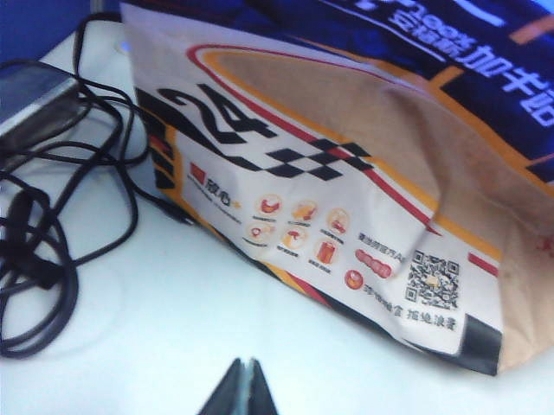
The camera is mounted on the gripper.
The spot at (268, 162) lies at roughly 23.0 centimeters from the camera.
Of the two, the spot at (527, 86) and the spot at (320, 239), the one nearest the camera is the spot at (527, 86).
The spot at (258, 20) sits 18.4 centimeters from the camera.
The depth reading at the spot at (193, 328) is 23.0 centimeters.
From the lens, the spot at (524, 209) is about 24.5 centimeters away.
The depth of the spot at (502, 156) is 21.7 centimeters.
